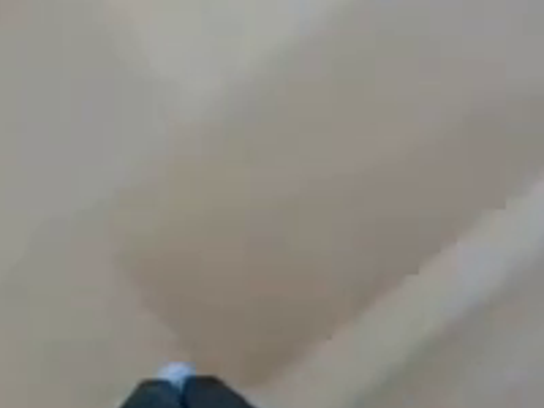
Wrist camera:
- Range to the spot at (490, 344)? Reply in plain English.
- In this image, the depth of the spot at (490, 344) is roughly 6.5in.
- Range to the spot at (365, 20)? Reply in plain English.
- In this image, the depth of the spot at (365, 20) is roughly 6.9in.
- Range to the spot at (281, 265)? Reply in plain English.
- In this image, the depth of the spot at (281, 265) is roughly 6.6in.
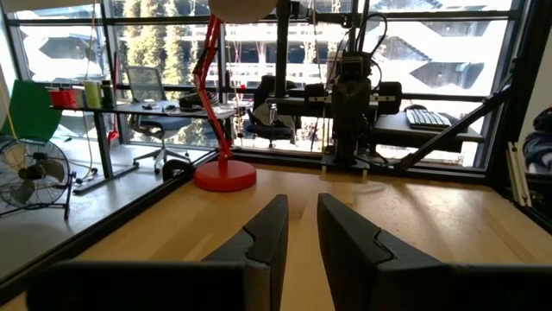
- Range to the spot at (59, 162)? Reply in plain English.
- In this image, the depth of the spot at (59, 162) is roughly 97.0in.
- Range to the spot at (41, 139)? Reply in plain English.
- In this image, the depth of the spot at (41, 139) is roughly 101.5in.
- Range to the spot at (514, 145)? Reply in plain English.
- In this image, the depth of the spot at (514, 145) is roughly 25.4in.
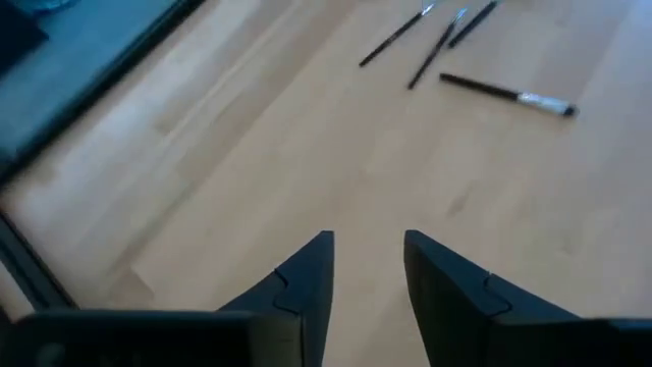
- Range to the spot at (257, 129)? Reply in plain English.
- In this image, the depth of the spot at (257, 129) is roughly 14.9in.
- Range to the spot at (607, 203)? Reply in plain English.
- In this image, the depth of the spot at (607, 203) is roughly 10.6in.
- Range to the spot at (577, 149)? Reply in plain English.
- In this image, the depth of the spot at (577, 149) is roughly 11.6in.
